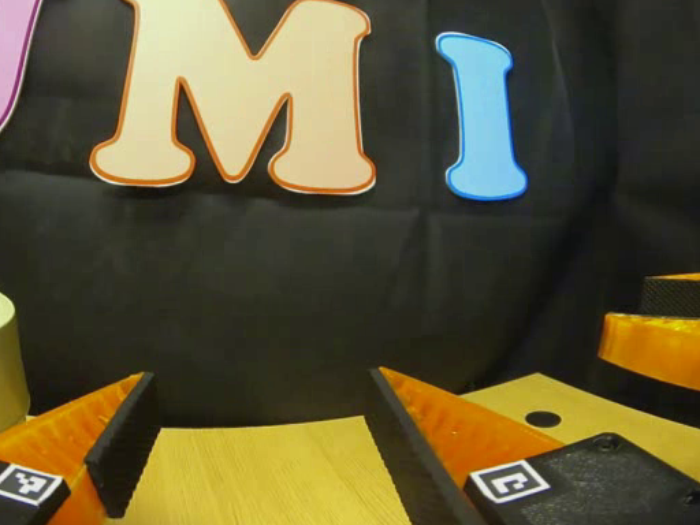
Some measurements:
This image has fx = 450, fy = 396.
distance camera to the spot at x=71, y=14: 13.0 in
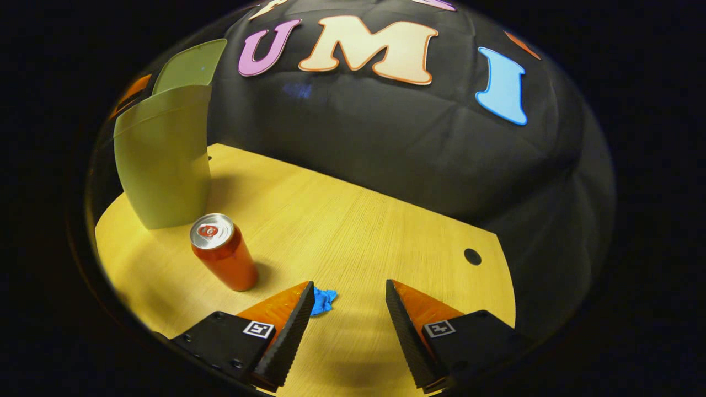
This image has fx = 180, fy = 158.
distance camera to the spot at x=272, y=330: 2.6 in
